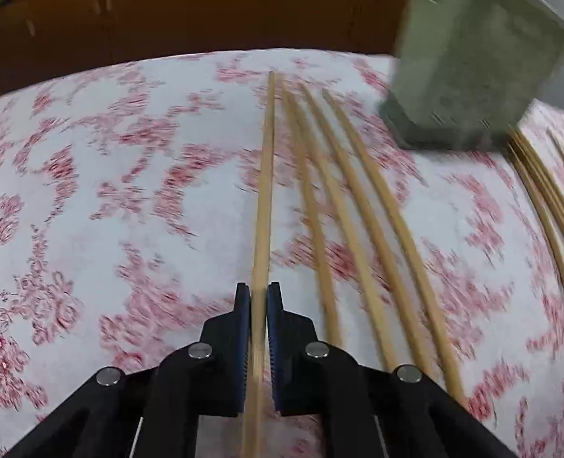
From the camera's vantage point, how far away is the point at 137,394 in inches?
2.53

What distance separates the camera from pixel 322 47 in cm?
117.3

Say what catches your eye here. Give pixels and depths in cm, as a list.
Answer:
- single chopstick (265, 204): 15.3 cm

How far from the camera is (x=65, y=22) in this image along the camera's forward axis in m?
0.791

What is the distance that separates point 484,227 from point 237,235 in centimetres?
15.3

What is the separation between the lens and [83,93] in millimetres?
202

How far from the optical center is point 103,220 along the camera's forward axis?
0.464 ft

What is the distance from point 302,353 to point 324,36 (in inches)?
54.47

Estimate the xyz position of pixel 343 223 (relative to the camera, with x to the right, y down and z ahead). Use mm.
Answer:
(32, -3, 151)

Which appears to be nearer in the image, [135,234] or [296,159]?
[135,234]

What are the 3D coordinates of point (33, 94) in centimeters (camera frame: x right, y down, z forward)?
(-26.0, -14.1, 20.8)

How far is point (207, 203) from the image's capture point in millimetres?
153

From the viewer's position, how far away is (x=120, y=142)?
0.173 m

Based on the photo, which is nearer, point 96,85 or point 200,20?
point 96,85

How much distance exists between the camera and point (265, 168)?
6.60 inches

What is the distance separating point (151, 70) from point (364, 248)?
0.229m

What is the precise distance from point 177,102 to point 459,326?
0.230 metres

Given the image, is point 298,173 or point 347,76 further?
point 347,76
